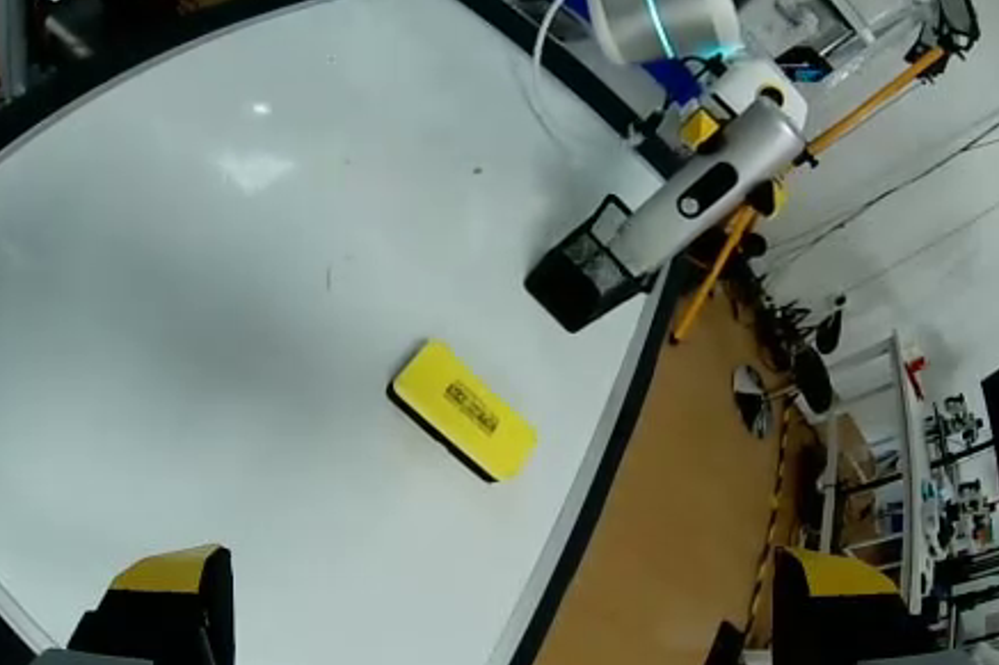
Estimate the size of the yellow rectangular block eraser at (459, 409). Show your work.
Real span ≈ 11.0 cm
Opposite edges: (407, 363), (522, 465)
Span in the image = sqrt((522 - 407)^2 + (465 - 363)^2) = 154 px
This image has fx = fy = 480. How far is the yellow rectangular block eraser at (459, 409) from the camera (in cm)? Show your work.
Distance from the camera = focal length * real span / span in the image = 480 * 11.0 / 154 = 34.3 cm
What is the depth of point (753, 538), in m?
1.73
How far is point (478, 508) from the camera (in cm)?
34.1
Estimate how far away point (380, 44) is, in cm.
48.9
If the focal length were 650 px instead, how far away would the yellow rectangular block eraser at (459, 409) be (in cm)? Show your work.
Distance from the camera = focal length * real span / span in the image = 650 * 11.0 / 154 = 46.4 cm
